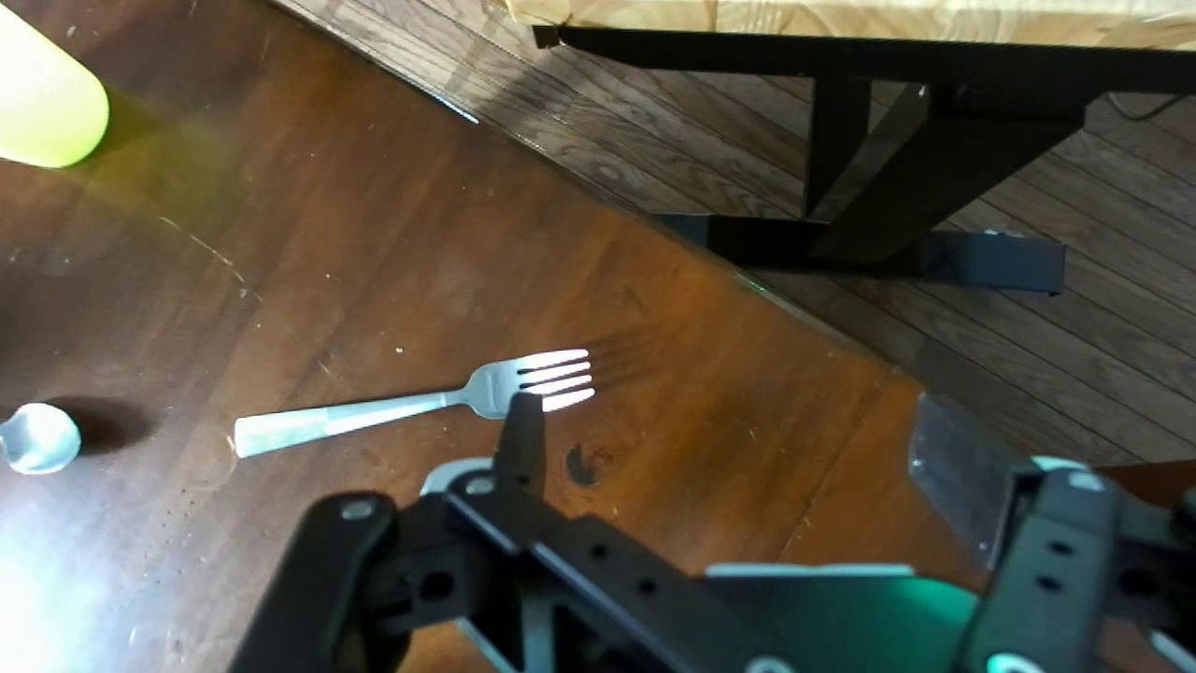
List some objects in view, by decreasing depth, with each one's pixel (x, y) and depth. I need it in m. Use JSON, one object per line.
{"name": "green object", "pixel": [54, 111], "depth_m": 0.343}
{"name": "silver fork", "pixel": [559, 378], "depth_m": 0.334}

